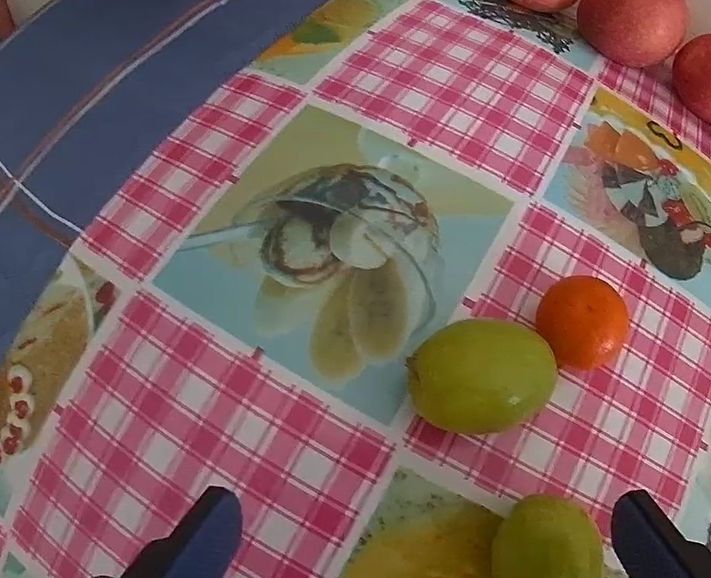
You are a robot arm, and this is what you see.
the surface at x=83, y=540 z-depth - 136 mm
the surface at x=448, y=566 depth value - 136 mm
distance camera to the surface at x=129, y=70 - 239 mm
the surface at x=596, y=217 farther than the surface at x=303, y=367 by - 28 mm
Euclidean the surface at x=63, y=535–the surface at x=129, y=70 - 250 mm
